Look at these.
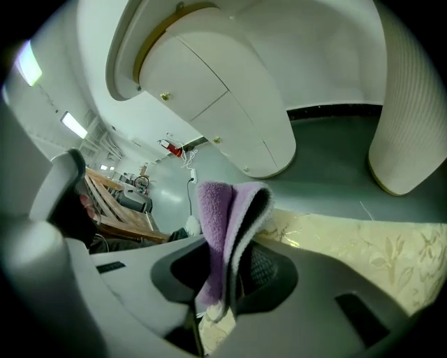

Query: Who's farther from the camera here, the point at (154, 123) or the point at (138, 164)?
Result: point at (138, 164)
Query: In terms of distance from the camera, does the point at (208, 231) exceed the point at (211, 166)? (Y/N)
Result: N
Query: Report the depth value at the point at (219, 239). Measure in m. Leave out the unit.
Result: 0.081
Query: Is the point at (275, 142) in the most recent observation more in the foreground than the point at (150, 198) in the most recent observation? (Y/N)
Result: Y
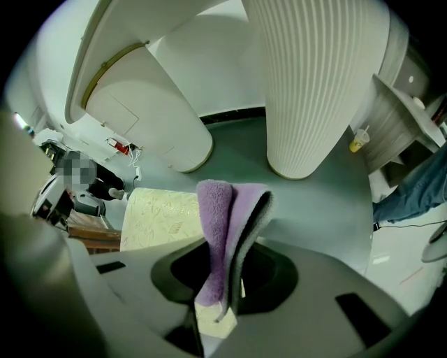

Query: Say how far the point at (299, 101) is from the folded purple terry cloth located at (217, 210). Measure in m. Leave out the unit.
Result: 0.285
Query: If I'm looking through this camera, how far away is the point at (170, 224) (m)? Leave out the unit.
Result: 0.155
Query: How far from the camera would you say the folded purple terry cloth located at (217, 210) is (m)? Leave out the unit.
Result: 0.083
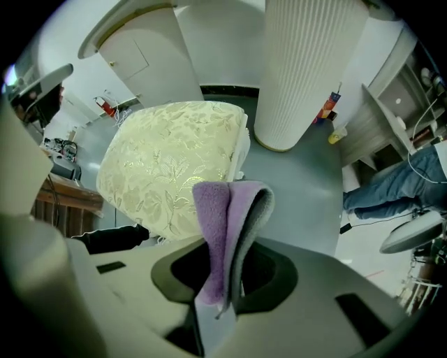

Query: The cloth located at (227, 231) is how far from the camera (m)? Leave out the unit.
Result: 0.082
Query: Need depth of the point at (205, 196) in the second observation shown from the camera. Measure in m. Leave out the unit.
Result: 0.087
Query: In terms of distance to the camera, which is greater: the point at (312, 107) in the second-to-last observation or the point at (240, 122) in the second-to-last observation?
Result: point at (240, 122) in the second-to-last observation
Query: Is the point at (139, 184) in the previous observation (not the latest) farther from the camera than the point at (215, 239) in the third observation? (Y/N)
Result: Y
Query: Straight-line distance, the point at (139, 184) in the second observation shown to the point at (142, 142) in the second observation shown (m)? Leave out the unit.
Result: 0.818
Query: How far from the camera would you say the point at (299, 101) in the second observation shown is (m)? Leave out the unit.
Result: 0.174
